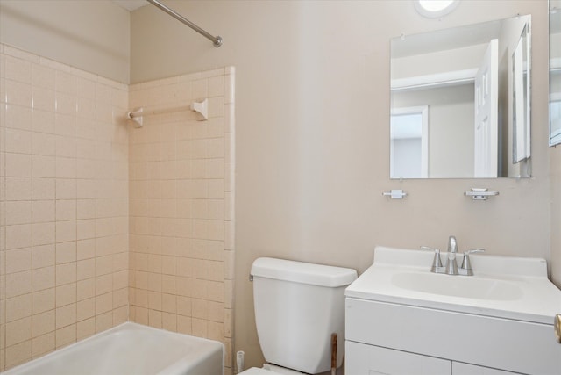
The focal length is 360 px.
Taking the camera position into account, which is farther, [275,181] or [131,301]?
[131,301]

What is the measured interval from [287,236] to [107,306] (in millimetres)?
1223

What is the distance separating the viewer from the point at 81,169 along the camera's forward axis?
6.68 ft

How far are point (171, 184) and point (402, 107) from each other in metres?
1.36

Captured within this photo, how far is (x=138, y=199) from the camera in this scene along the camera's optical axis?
2275mm

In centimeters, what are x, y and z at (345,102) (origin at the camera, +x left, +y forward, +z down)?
(-31, 170, -40)

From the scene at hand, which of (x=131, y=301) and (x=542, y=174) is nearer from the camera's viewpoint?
(x=542, y=174)

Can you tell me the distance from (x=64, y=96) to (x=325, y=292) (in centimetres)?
171

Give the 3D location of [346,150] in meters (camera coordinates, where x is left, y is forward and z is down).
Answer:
(-0.31, 1.70, -0.17)

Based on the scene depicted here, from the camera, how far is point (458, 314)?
1073 millimetres

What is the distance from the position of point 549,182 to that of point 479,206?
251 mm

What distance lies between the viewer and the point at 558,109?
1.13 meters

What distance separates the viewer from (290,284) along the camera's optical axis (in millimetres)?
1608

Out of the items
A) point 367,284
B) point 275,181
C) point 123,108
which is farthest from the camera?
point 123,108

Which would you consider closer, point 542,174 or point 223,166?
point 542,174

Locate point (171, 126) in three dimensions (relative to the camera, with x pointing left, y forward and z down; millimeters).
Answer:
(653, 2148, -367)

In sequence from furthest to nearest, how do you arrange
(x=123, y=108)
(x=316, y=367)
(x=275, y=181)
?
1. (x=123, y=108)
2. (x=275, y=181)
3. (x=316, y=367)

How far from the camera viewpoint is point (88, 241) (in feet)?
6.77

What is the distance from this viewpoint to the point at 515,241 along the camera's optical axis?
1407 millimetres

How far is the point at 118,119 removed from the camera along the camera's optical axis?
2.27m

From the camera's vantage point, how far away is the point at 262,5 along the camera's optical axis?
189cm

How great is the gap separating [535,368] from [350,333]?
519mm

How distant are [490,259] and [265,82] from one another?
1.32 metres
